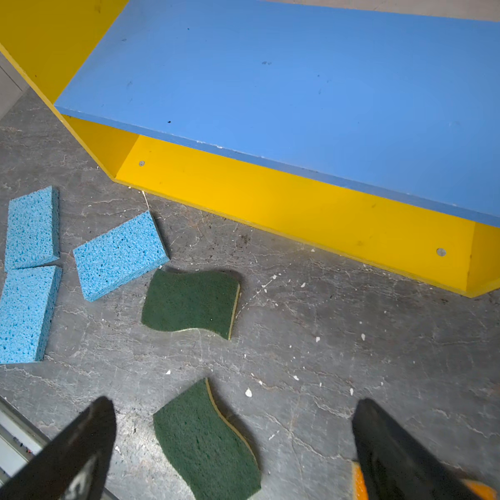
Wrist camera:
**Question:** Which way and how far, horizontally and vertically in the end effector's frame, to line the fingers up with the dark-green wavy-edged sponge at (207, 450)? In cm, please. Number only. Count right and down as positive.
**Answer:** (-3.3, 20.8)

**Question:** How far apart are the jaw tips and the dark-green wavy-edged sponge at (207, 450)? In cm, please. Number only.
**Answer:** 23.6

